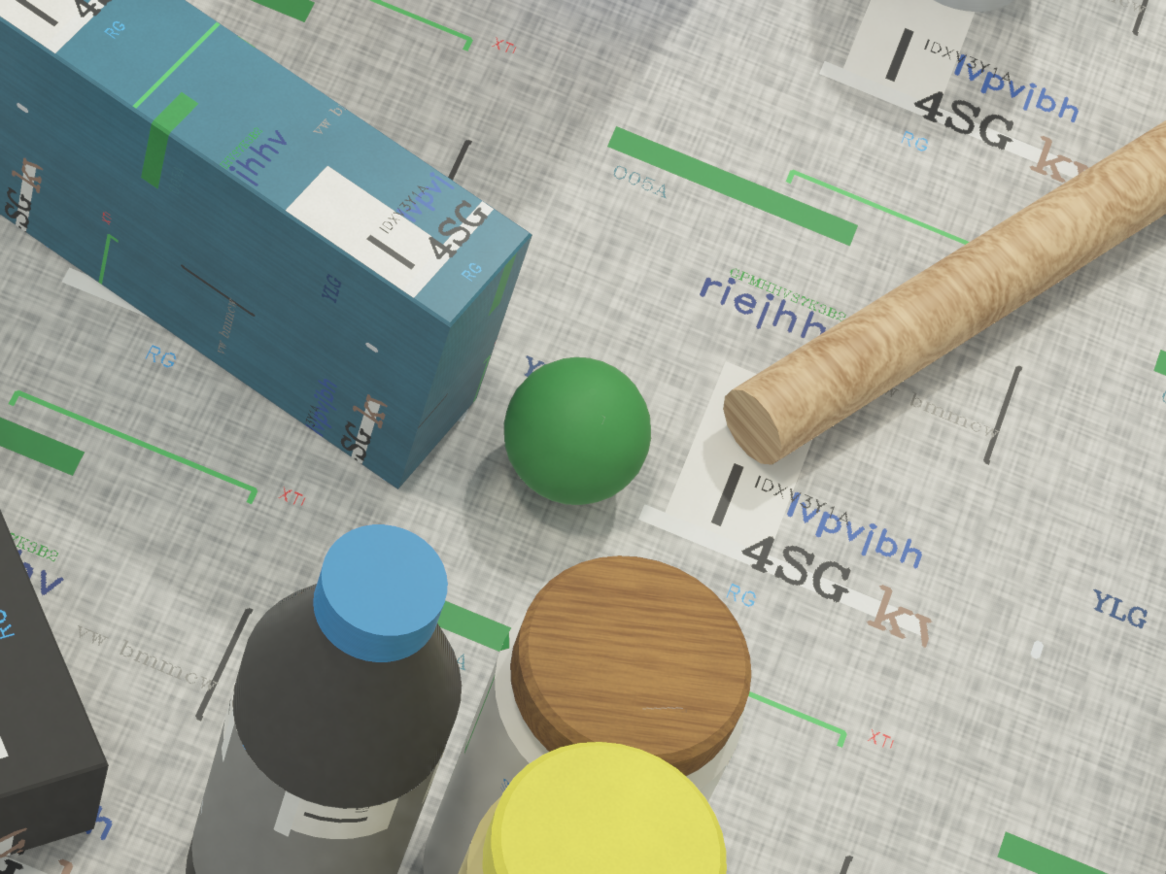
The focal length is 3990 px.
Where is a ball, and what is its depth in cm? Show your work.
Position in the image: (577, 430)
Edges: (577, 357), (577, 504)
Apparent size = 504 - 357 = 147 px
Actual size ≈ 4.2 cm
Depth = focal length × actual size / apparent size = 3990 × 4.2 / 147 = 114.0 cm
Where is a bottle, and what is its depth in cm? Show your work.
Position in the image: (335, 719)
Edges: (234, 684), (446, 743)
Apparent size = √((446 - 234)² + (743 - 684)²) = 220 px
Actual size ≈ 5.3 cm
Depth = focal length × actual size / apparent size = 3990 × 5.3 / 220 = 96.1 cm
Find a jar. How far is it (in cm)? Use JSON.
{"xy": [601, 684], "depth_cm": 97.0}
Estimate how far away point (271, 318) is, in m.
1.12
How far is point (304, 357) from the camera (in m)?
1.12
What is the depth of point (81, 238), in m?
1.15
